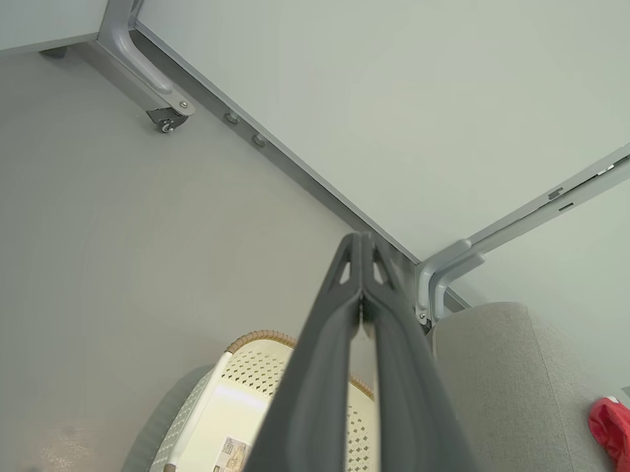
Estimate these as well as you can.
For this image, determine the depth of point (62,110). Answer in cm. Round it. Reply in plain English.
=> The depth of point (62,110) is 59 cm.
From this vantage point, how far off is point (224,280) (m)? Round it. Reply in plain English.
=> Point (224,280) is at a depth of 0.62 m.
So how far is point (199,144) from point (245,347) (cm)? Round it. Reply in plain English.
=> A straight line from point (199,144) to point (245,347) would be 51 cm long.
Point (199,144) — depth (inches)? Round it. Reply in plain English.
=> Point (199,144) is at a depth of 30 in.
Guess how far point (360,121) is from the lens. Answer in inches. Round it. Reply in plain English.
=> The distance from the camera to point (360,121) is 29 in.
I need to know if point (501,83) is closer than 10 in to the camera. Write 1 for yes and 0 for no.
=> 0
